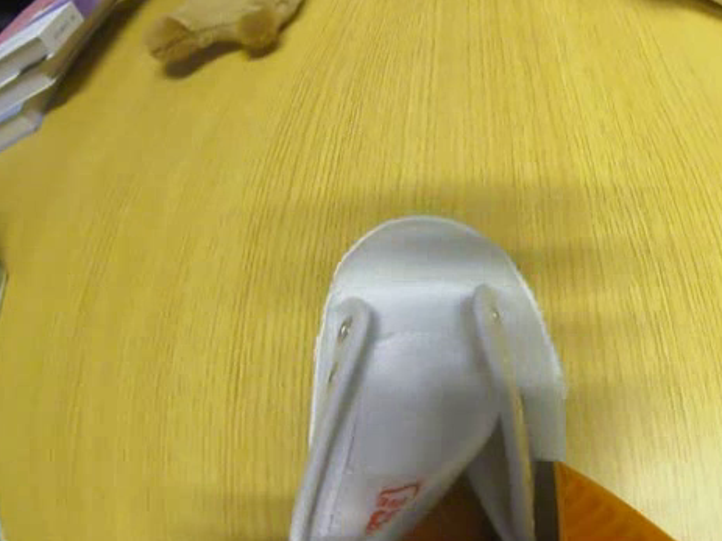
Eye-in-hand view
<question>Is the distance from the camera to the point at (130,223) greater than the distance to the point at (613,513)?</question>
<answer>Yep.</answer>
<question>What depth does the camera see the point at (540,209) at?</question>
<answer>Depth: 22.2 cm.</answer>
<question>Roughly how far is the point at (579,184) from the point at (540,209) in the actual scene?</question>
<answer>Just about 2.6 cm.</answer>
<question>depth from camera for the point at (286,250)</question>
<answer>About 25.1 cm.</answer>
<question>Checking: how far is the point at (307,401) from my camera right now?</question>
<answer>I'd say 20.7 cm.</answer>
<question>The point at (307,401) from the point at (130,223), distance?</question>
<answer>Roughly 18.0 cm.</answer>
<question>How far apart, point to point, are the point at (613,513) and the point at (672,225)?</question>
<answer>About 16.1 cm apart.</answer>
